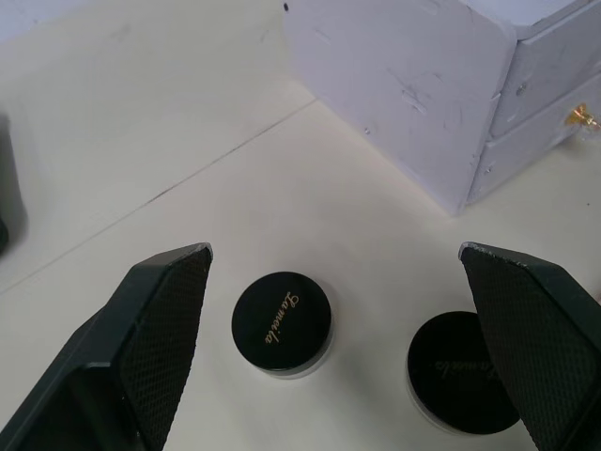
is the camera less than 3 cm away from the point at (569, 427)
no
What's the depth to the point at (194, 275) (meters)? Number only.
0.086
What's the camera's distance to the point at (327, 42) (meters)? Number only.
0.249
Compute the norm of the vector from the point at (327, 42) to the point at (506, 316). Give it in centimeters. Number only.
22.3
